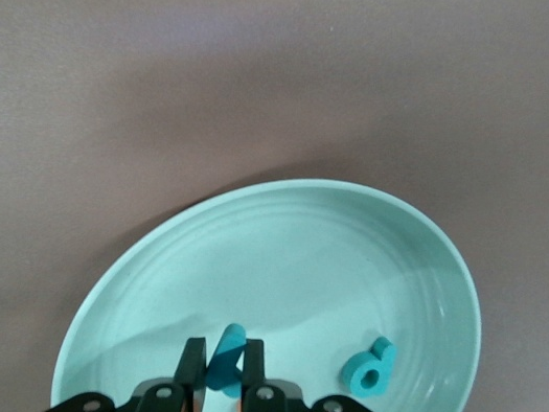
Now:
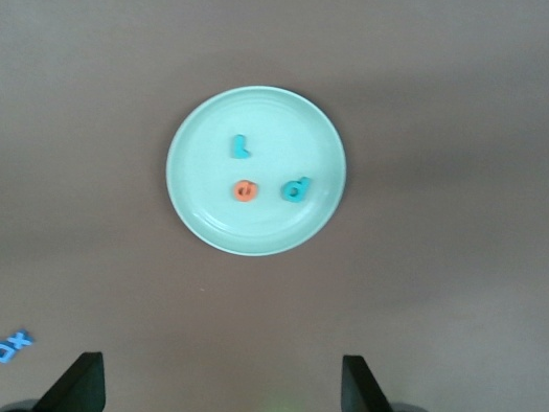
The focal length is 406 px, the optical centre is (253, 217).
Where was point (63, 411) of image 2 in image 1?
on the gripper
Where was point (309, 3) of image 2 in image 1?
out of view
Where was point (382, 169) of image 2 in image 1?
[526, 273]
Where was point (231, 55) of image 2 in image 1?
[149, 127]
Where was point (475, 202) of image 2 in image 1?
out of view
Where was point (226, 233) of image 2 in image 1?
out of view
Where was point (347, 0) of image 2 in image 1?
out of view
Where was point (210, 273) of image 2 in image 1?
out of view
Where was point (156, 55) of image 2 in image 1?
out of view
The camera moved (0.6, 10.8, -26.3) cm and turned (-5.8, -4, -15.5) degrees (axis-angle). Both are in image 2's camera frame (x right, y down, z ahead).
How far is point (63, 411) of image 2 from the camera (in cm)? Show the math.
In image 1: it moves with the camera, so can't triangulate
Depth ≈ 11.7 cm
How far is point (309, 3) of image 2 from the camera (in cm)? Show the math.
In image 1: out of view, so can't triangulate
Depth ≈ 40.8 cm
